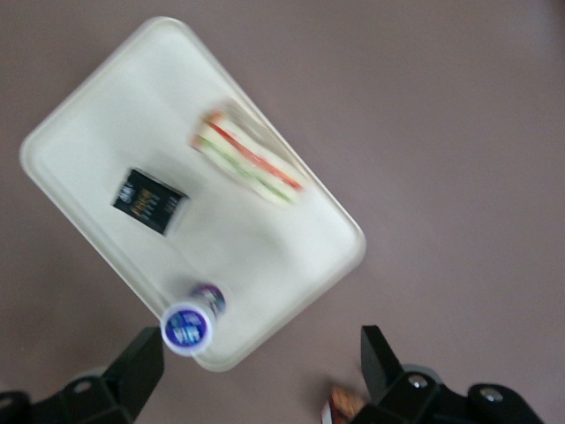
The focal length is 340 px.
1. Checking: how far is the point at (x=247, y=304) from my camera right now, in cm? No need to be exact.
44 centimeters
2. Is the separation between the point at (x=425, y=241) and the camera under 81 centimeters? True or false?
True
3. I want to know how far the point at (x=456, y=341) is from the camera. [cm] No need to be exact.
44 centimeters
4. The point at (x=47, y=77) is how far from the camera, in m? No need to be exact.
0.42 meters
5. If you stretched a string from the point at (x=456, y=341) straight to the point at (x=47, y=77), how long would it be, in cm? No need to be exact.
62 centimeters
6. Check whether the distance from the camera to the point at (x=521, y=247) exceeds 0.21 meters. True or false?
True
